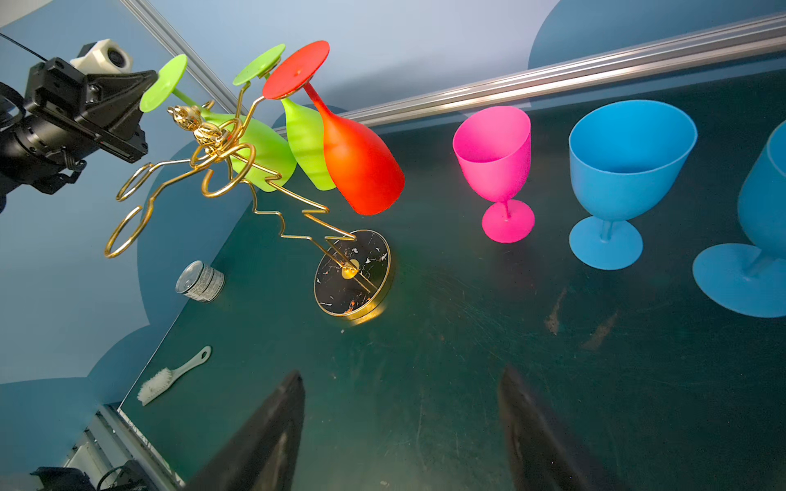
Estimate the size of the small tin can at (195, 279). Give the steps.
Physical size ≈ 9.5 cm
Opposite edges: (182, 272), (218, 293)
Apparent size = sqrt((218 - 182)^2 + (293 - 272)^2) = 42 px
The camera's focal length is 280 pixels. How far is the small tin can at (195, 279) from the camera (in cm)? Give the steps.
Distance from the camera = focal length * physical size / apparent size = 280 * 9.5 / 42 = 63.3 cm
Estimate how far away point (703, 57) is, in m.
0.362
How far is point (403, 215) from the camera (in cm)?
52.6
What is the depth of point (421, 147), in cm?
60.8
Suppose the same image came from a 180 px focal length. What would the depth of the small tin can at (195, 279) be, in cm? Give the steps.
Distance from the camera = focal length * physical size / apparent size = 180 * 9.5 / 42 = 40.7 cm
